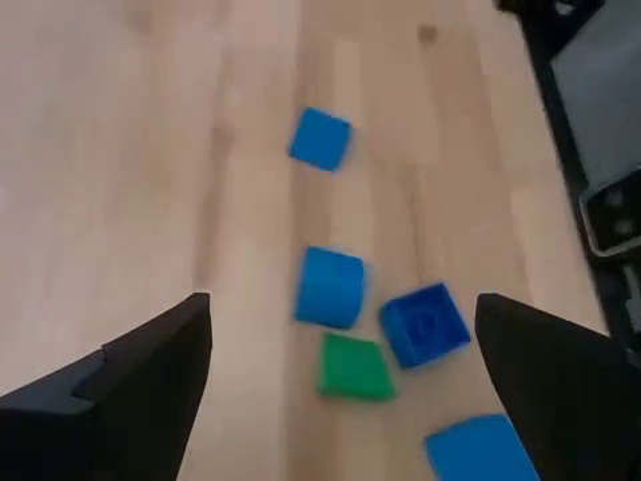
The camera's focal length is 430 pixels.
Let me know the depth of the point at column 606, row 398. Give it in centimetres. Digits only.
6.9
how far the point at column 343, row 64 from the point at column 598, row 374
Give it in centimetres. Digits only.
26.7
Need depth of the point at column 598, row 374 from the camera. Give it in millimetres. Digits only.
71
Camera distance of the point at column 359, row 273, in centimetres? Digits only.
21.0
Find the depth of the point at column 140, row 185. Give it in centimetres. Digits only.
22.4
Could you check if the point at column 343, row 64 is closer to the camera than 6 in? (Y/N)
N
